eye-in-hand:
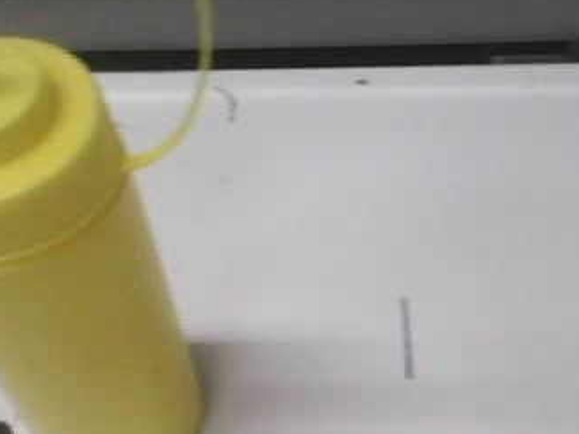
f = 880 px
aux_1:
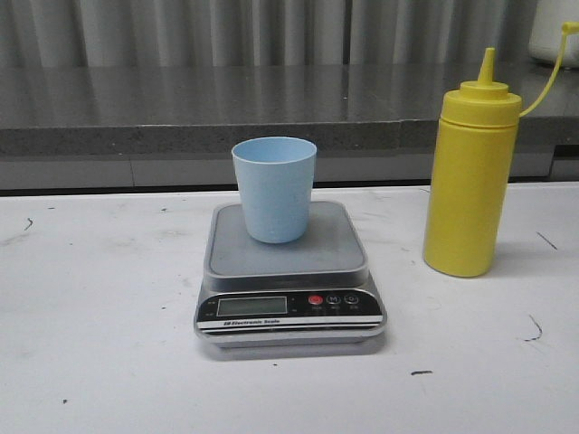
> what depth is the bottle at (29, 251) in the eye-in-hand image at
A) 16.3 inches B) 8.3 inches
B) 8.3 inches
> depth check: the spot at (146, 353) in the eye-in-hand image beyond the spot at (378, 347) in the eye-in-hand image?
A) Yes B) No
B) No
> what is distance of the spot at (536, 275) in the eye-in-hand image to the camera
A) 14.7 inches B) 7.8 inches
A) 14.7 inches
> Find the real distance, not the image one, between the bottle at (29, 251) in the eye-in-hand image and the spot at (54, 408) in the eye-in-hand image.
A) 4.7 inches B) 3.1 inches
B) 3.1 inches
